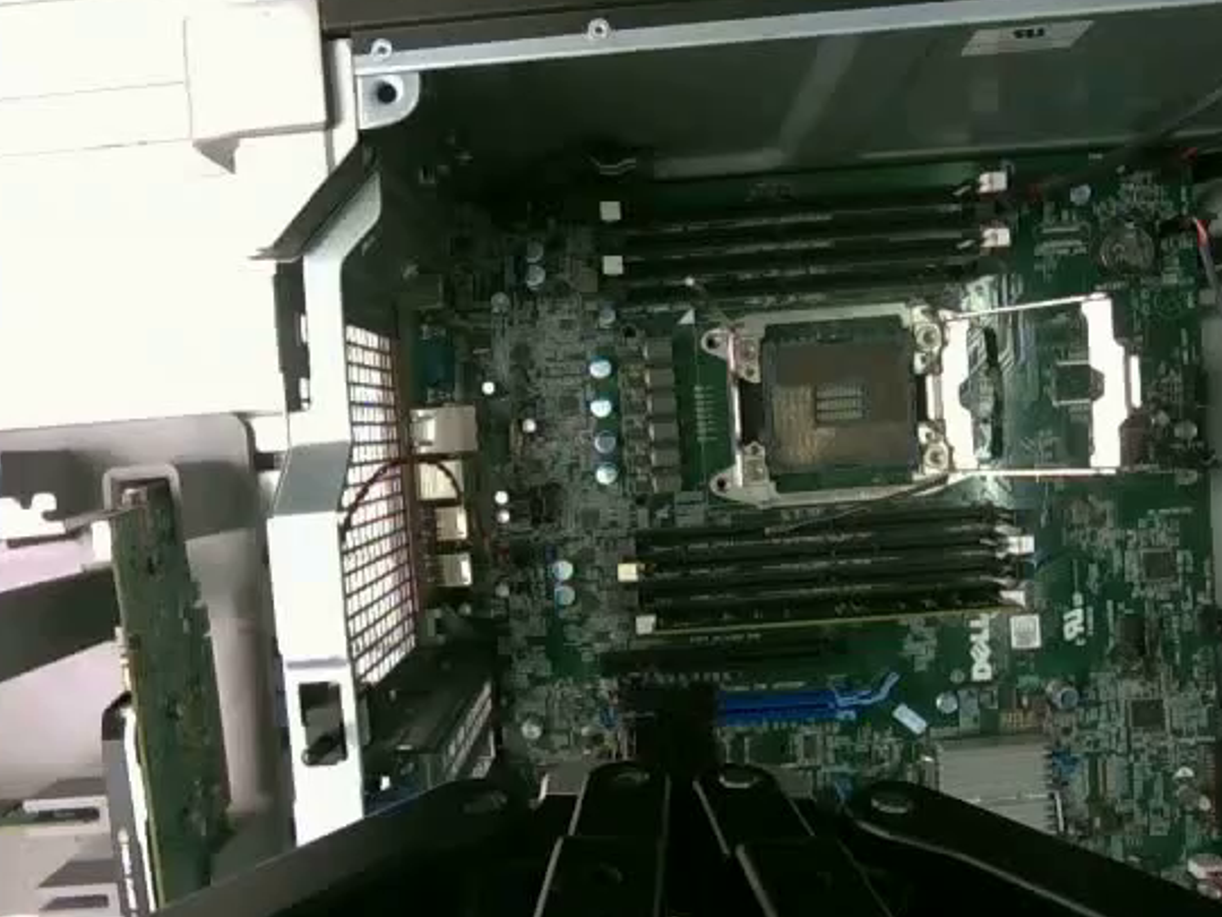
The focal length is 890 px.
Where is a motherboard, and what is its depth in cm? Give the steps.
Location: (836, 472)
Endpoints: (472, 551), (1206, 511)
Size in the image = sqrt((1206 - 472)^2 + (551 - 511)^2) = 735 px
Physical size ≈ 28.8 cm
Distance = focal length * physical size / size in the image = 890 * 28.8 / 735 = 34.9 cm
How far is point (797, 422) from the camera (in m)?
0.347
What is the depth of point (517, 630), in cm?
35.6
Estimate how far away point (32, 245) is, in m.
0.379
